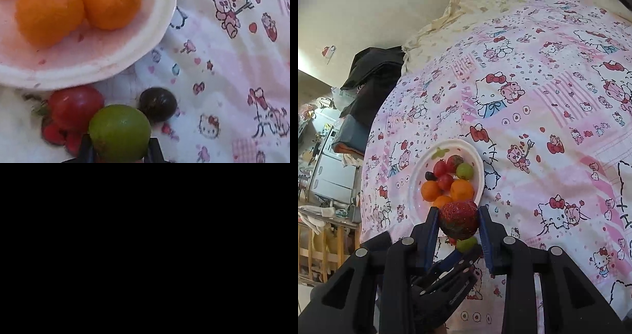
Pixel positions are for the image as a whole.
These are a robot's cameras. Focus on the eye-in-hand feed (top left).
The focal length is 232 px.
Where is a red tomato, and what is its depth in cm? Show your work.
Pixel: (75, 107)
Endpoints: (59, 127), (87, 86)
Apparent span = sqrt((87 - 59)^2 + (127 - 86)^2) = 50 px
Real span: about 2.8 cm
Distance from the camera = focal length * real span / apparent span = 232 * 2.8 / 50 = 13.0 cm
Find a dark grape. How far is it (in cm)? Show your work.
Pixel: (158, 104)
Endpoints: (145, 89), (169, 118)
Apparent span = sqrt((169 - 145)^2 + (118 - 89)^2) = 38 px
Real span: about 2.5 cm
Distance from the camera = focal length * real span / apparent span = 232 * 2.5 / 38 = 15.3 cm
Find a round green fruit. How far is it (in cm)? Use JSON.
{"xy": [118, 135], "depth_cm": 10.4}
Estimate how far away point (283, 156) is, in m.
0.154
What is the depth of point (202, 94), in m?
0.165
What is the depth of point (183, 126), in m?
0.155
